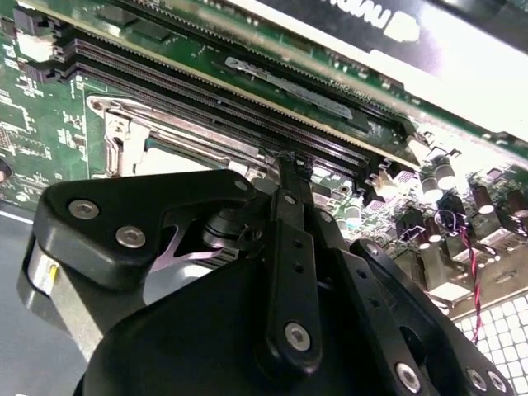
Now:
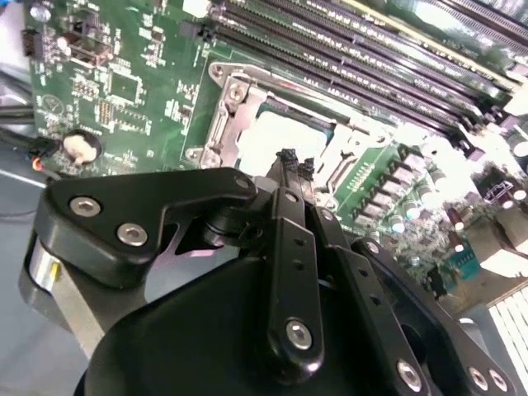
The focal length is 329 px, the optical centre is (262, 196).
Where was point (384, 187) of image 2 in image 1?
hidden
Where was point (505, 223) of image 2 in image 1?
[425, 261]
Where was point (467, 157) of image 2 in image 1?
[365, 204]
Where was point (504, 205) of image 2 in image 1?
[421, 247]
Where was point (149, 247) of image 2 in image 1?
on the gripper
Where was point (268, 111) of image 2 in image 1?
[155, 148]
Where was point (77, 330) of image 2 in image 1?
on the gripper
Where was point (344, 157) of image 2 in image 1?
hidden
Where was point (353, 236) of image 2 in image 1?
hidden
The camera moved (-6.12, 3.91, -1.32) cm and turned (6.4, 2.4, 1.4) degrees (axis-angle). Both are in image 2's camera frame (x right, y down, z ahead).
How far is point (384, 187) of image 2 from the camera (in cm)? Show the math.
Match in image 1: hidden, so can't triangulate
Depth ≈ 19.4 cm
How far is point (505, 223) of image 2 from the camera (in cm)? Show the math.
Match in image 1: (425, 261)
Lens distortion: small
Without the rotation = (425, 261) rotated by (-6.4, -2.4, -1.4) degrees = (414, 295)
Shift in x = 414 - 505 = -91 px
Pixels from centre = 414 - 262 = 152 px
Depth = (focal length × move right - pixels from centre × move ahead) / shift = (329 × (-6.12) - 152 × (-1.32)) / (-91) = (-2013.48 - (-200.64)) / (-91) = -1812.84 / (-91) = 19.9 cm
